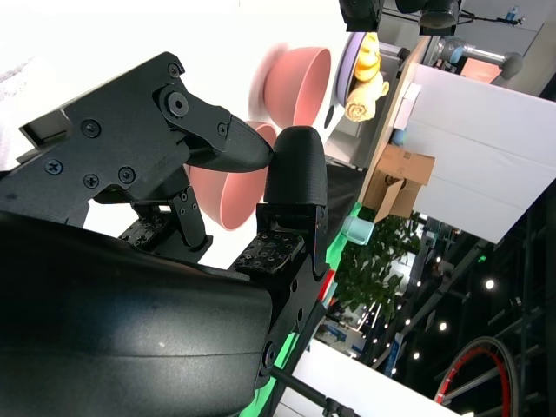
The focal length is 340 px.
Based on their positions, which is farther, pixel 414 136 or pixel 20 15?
pixel 414 136

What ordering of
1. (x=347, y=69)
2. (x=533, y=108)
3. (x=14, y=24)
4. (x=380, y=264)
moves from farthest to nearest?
1. (x=380, y=264)
2. (x=533, y=108)
3. (x=347, y=69)
4. (x=14, y=24)

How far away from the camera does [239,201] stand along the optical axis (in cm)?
40.3

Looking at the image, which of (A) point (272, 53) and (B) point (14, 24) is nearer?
(B) point (14, 24)

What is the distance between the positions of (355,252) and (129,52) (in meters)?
3.69

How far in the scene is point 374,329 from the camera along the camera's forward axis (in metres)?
4.84

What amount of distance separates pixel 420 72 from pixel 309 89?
5.265 feet

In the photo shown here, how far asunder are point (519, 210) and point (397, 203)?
2.429 feet

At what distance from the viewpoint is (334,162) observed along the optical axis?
114.6cm

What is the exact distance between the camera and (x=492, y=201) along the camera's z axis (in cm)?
210.5

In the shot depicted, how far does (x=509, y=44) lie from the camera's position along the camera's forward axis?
3.70 meters

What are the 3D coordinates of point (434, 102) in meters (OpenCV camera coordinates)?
(0.841, -0.588, 1.854)

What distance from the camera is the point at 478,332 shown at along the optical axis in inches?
175.75

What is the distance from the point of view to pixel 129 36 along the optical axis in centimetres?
22.6

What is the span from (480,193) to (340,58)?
182.2 centimetres

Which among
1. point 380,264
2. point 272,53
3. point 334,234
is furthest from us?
point 380,264

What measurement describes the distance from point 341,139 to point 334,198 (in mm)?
896

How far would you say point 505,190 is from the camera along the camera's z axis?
2021mm

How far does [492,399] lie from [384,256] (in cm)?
199.5

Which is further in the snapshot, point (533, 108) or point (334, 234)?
point (533, 108)

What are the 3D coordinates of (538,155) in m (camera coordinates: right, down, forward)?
(1.377, -0.298, 1.808)

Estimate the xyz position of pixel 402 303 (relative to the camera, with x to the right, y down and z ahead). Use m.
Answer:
(1.777, 1.350, 4.962)

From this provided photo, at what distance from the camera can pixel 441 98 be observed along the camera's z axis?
1827 mm
